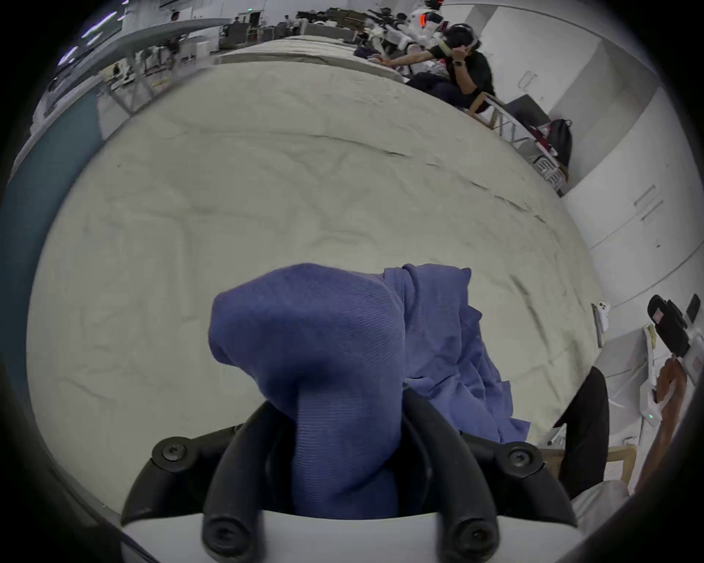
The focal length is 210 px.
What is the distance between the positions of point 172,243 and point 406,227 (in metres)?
0.232

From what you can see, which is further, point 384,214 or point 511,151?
point 511,151

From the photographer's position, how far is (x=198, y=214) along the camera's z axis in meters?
0.154

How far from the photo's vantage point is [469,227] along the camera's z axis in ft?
0.845

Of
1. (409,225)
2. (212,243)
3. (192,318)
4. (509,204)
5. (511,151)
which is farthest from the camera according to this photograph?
(511,151)

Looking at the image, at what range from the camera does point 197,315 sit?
4.94 inches

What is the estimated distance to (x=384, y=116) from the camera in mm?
343

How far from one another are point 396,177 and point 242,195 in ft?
0.622

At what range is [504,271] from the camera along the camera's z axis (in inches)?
9.80

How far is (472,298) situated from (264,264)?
0.699 feet

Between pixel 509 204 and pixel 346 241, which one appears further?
pixel 509 204

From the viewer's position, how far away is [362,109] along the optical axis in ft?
1.086

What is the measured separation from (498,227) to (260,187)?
1.173ft

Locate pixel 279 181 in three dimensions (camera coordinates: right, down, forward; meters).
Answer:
(-0.076, -0.106, 0.193)

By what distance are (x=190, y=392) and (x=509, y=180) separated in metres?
0.745

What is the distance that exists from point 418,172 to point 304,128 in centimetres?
18.2

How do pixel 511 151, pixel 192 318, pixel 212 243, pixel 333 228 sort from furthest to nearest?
pixel 511 151 > pixel 333 228 > pixel 212 243 > pixel 192 318

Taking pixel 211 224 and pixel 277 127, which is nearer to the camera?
pixel 211 224

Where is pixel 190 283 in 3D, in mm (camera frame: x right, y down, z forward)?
(-126, 1, 132)

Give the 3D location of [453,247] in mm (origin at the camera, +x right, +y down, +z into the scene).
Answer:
(121, -43, 230)

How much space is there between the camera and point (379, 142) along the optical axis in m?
0.281

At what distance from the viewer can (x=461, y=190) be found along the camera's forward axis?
295mm

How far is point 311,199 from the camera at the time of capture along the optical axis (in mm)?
195
